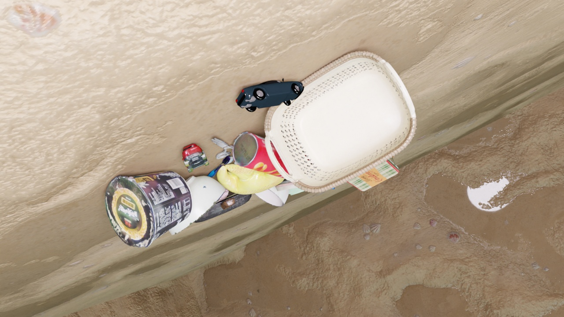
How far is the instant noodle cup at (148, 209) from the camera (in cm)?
76.1
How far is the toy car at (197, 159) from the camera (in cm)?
75.1
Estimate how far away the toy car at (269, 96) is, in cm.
62.7
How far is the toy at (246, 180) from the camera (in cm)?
97.7
